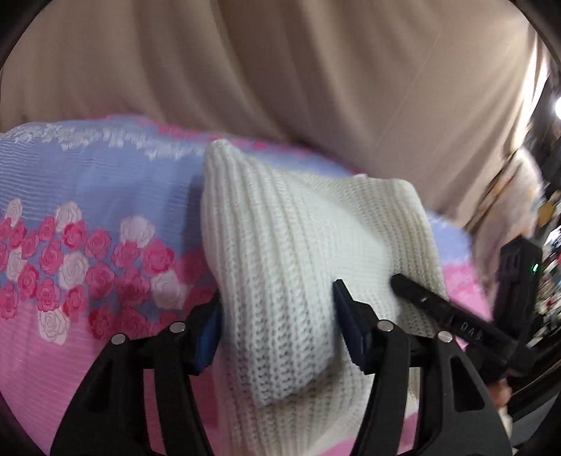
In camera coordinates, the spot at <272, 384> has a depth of 3.4 inches.
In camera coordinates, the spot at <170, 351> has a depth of 2.4 inches.
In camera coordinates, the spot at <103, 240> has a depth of 6.1 inches.
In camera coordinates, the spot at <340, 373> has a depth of 3.6 inches.
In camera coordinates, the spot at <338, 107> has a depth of 12.8 inches.
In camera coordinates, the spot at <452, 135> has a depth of 14.3 inches.
